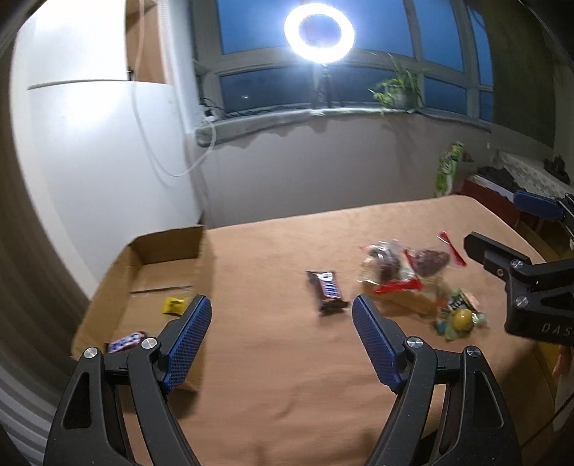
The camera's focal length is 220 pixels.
What's the depth of the surface at (291, 414) in this frame? (Unit: mm) 160
Tell me if the surface at (326, 420) is beyond 60 mm from the camera. Yes
Which is the more distant of the surface at (170, 244) and the surface at (241, 396)? surface at (170, 244)
Work out how far the surface at (149, 258) is from the camera's viewpoint. (Unit: mm) 367
How far back from the lens is the surface at (464, 219)? (Unit: mm) 393
Determine whether the surface at (333, 110) is positioned at a distance of less than 1000 mm from the camera. Yes
